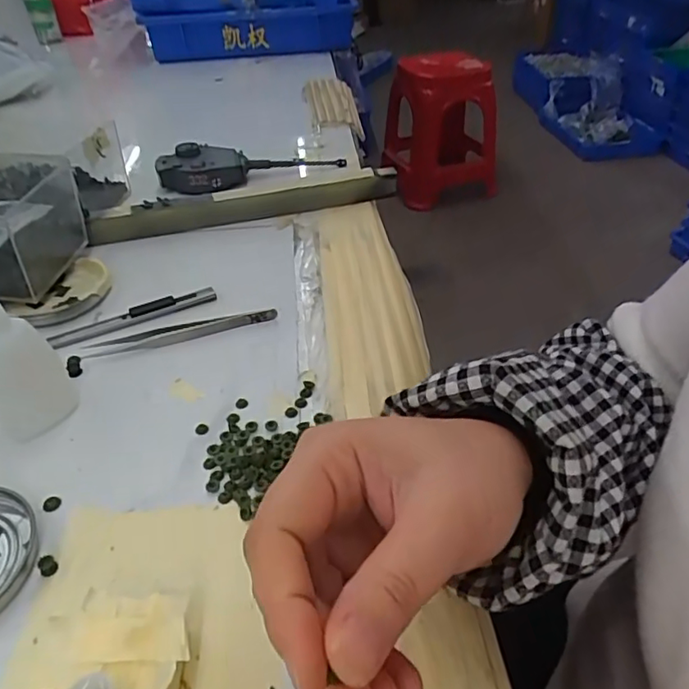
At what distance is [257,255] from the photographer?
49.4 cm

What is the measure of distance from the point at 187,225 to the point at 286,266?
10.5 centimetres

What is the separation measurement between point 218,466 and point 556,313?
1.90 metres

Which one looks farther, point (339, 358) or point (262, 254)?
point (262, 254)

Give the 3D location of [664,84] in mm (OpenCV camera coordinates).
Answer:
(1348, -1093, 2380)

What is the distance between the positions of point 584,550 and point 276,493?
12.2 cm

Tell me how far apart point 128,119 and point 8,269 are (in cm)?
73.9

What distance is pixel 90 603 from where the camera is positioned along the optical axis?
0.722 ft

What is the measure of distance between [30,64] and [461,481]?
929mm

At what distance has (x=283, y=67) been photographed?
1007mm

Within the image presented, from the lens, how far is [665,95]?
2.39 m

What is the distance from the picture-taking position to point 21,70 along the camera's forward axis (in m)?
0.82

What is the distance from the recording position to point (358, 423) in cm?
20.4

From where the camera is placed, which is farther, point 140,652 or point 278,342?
point 278,342

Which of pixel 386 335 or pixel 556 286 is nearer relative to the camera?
pixel 386 335

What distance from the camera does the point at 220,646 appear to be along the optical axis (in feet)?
0.78

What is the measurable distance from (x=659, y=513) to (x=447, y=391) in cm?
11.0

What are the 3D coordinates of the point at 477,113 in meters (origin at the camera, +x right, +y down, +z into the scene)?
(0.525, -0.909, 2.233)

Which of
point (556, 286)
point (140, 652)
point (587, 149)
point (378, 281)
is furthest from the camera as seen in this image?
point (587, 149)

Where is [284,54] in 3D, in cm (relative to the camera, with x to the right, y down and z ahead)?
(-10.5, -50.7, 99.3)

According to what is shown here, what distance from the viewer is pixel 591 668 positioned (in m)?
0.30

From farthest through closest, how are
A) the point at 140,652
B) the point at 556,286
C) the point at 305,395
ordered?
the point at 556,286, the point at 305,395, the point at 140,652

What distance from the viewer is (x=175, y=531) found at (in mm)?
278
